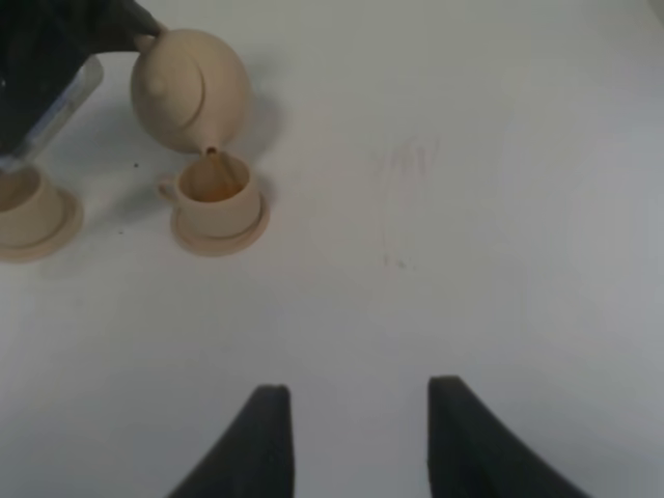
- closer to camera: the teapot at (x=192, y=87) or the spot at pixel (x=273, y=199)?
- The teapot at (x=192, y=87) is nearer.
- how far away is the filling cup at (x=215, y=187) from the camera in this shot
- 47.9 cm, roughly.
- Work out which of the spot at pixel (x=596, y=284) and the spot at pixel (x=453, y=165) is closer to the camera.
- I'd say the spot at pixel (x=596, y=284).
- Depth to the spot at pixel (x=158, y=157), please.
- The spot at pixel (x=158, y=157) sits about 53.5 cm away.
